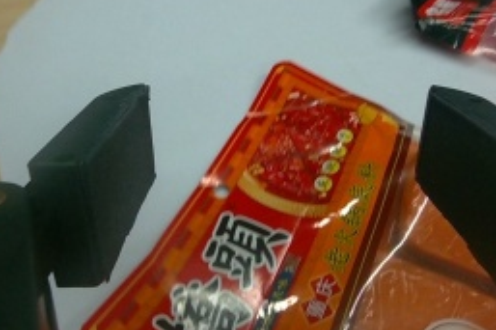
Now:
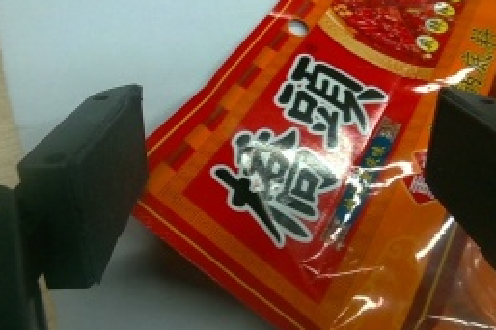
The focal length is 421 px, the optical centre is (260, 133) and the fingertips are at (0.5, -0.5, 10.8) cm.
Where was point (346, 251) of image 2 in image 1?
out of view
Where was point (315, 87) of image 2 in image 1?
[234, 239]
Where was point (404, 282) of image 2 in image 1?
out of view
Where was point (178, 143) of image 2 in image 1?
[129, 302]
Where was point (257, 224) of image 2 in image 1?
out of view
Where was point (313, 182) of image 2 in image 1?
[231, 319]
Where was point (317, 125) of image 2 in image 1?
[235, 270]
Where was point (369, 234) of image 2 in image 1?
out of view
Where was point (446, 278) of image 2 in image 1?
out of view
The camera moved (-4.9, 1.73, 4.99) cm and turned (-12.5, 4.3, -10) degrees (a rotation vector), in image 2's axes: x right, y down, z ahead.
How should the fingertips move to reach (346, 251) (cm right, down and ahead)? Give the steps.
Match in image 1: out of view, so can't triangulate
Depth by eye ≈ 11.7 cm
Right of the camera = (x - centre x) · depth / focal length = (346 - 260) · 11.7 / 421 = 2.4 cm
Down from the camera = (y - centre y) · depth / focal length = (251 - 133) · 11.7 / 421 = 3.3 cm
From the fingertips = (right, down, depth) - fingertips = (2.4, 3.3, 11.7) - (0.5, -0.5, 10.8) = (1.9, 3.8, 0.9) cm
Between the fingers? no
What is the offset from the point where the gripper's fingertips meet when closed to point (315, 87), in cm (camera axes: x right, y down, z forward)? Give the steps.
Match in image 1: (234, 239)
Lens distortion: small
With the camera's turn undone = (234, 239) rotated by (12.5, -4.3, 10) degrees = (194, 137)
Shift in x = 194 - 315 = -121 px
Pixels from centre = 194 - 260 = -66 px
Depth = (focal length · move right - pixels from centre · move ahead) / shift = (421 · (-4.9) - (-66) · 4.99) / (-121) = (-2062.9 - (-329.34)) / (-121) = -1733.56 / (-121) = 14.3 cm
Right of the camera = (x - centre x) · depth / focal length = (315 - 260) · 14.3 / 421 = 1.9 cm
Down from the camera = (y - centre y) · depth / focal length = (87 - 133) · 14.3 / 421 = -1.6 cm
From the fingertips = (right, down, depth) - fingertips = (1.9, -1.6, 14.3) - (0.5, -0.5, 10.8) = (1.4, -1.1, 3.5) cm
Between the fingers? no
